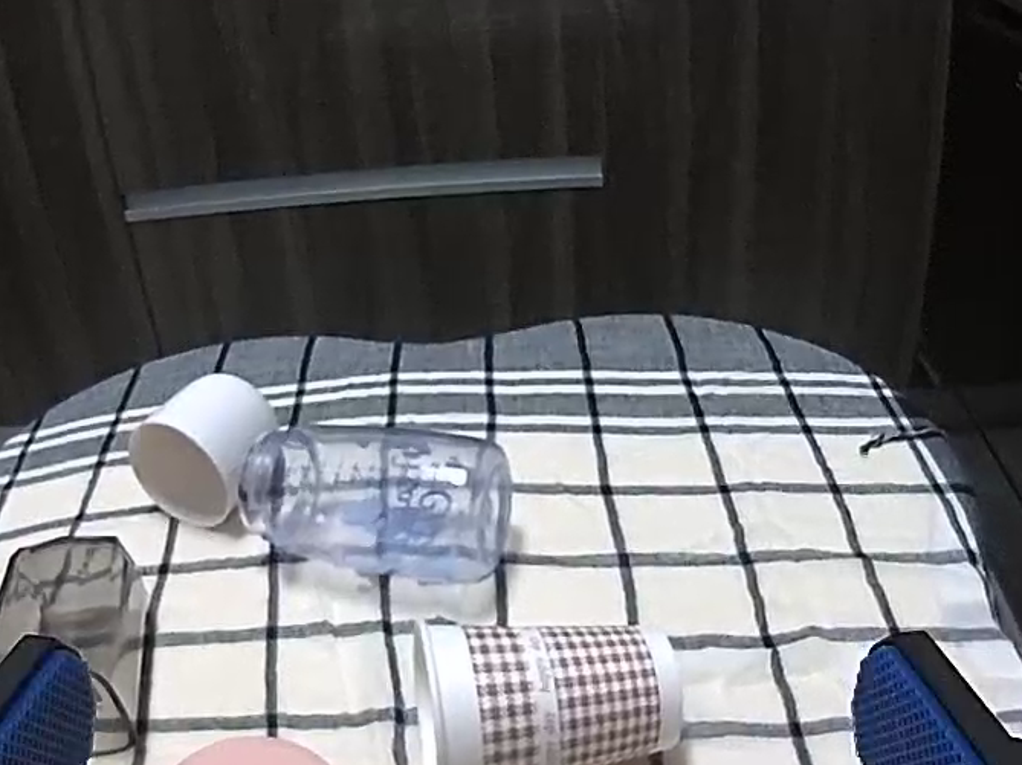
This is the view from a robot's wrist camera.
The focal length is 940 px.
Going by the picture alone, is the red-checked paper cup @ (521, 709) up or down from the small white cup @ (191, 446)? One word. down
does moving the red-checked paper cup @ (521, 709) to the small white cup @ (191, 446) mean bringing it closer to the camera or farther from the camera? farther
I need the small white cup @ (191, 446) at the red-checked paper cup @ (521, 709). Do I move it left or right in the picture? right
